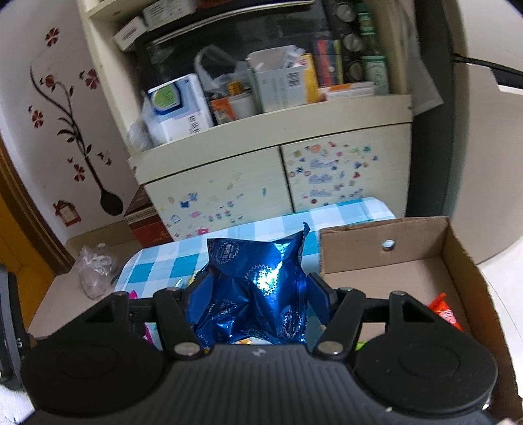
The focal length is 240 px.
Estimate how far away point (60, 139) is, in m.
0.767
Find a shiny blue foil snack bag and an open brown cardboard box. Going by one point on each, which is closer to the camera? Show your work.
Shiny blue foil snack bag: pixel (258, 288), depth ≈ 12.3 cm
Open brown cardboard box: pixel (357, 249), depth ≈ 30.0 cm
Compare the depths: 12.3 < 30.0
Answer: shiny blue foil snack bag
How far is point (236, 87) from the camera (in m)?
0.378
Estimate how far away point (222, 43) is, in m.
0.387
